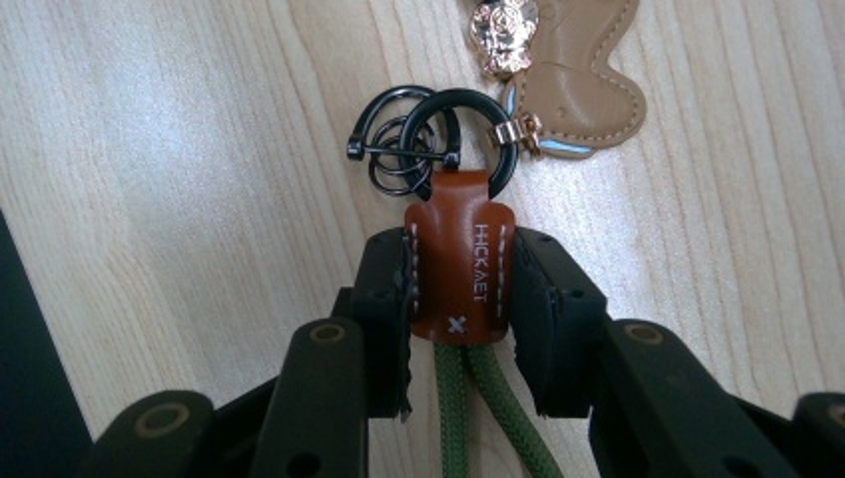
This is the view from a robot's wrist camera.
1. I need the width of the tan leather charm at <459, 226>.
0.019 m
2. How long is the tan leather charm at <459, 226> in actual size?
0.034 m
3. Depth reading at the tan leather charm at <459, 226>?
0.085 m
